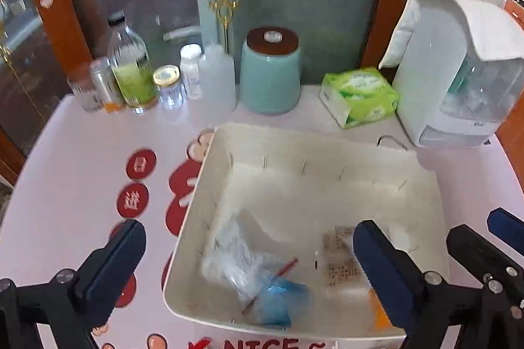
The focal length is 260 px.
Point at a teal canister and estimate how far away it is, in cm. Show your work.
Location: (269, 85)
Edges: (241, 69), (301, 71)
Span in pixels = √((301 - 241)² + (71 - 69)²) = 60 px
Actual span ≈ 10.2 cm
Depth = focal length · actual span / span in pixels = 260 · 10.2 / 60 = 44.2 cm
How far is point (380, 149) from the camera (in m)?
0.316
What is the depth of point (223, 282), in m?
0.259
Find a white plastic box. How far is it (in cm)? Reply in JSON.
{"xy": [302, 185], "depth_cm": 38.0}
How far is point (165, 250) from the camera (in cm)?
32.2
